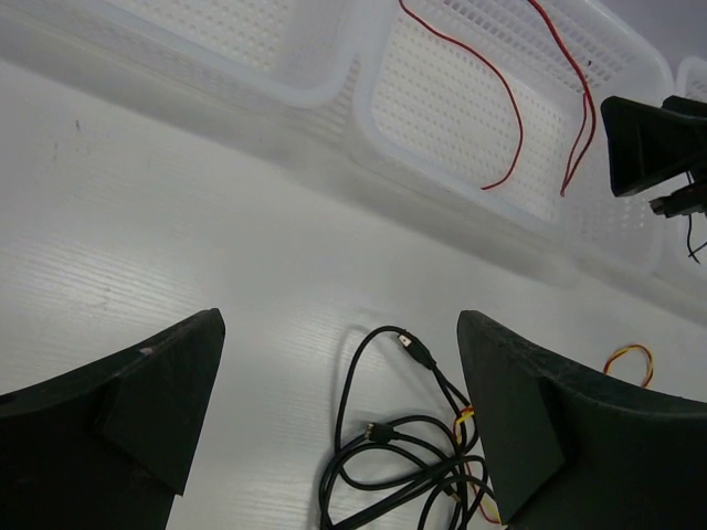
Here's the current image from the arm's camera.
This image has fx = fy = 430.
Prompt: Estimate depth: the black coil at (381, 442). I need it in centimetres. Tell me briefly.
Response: 37.4 centimeters from the camera.

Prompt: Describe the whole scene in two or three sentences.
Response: A gripper with two dark fingers hovers over a white table, where a black cable lies in a loose tangle with some thin coloured wires. Along the top of the view is a row of white perforated plastic baskets, and red wires hang in one of them. Another black object and some thin dark wire are at the right edge.

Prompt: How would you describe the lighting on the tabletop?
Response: Fairly dim, with a soft glare

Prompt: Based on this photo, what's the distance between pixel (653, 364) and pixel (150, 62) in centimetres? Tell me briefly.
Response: About 65.6 centimeters apart.

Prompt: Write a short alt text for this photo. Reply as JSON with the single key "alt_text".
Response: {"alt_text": "Two black gripper fingers above a white tabletop with a tangle of black cable and white plastic baskets holding red wires"}

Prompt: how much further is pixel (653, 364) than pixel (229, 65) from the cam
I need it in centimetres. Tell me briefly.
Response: It's 29.1 centimeters deeper.

